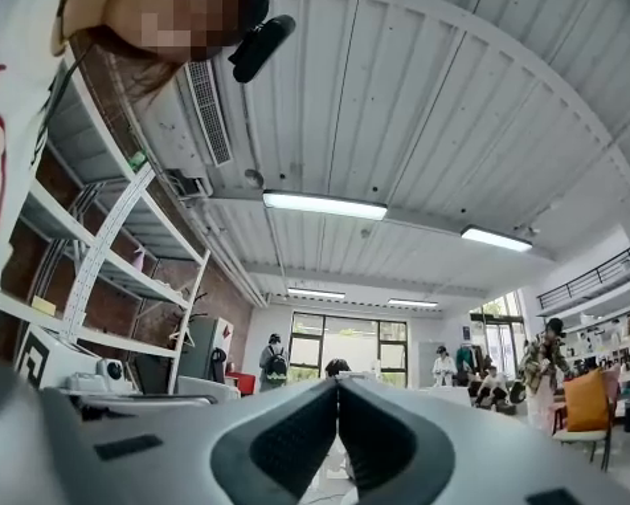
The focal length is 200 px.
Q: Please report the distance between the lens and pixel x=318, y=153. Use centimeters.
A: It's roughly 187.8 cm from the lens.
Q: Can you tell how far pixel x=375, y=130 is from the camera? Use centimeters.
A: About 159.3 cm from the camera.
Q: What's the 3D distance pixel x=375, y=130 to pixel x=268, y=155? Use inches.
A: Roughly 41.3 in in a straight line.
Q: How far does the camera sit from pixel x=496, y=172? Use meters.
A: About 1.551 m from the camera.
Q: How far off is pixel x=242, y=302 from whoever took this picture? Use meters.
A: 4.680 m or so.
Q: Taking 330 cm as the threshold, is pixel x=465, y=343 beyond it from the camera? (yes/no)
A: Yes.
